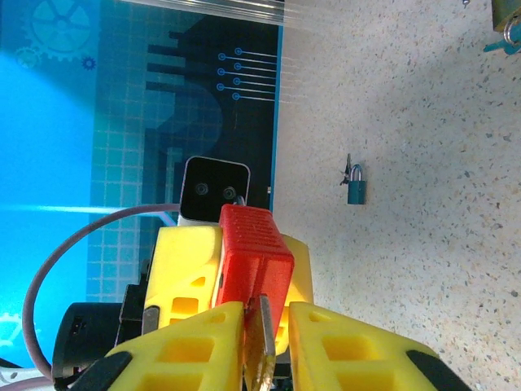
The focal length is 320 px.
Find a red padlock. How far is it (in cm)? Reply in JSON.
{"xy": [253, 253], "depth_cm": 9.1}
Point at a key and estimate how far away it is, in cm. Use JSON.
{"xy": [262, 337], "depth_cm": 8.2}
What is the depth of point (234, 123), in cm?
77.5
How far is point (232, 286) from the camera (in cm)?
9.2
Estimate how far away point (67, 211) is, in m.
0.700
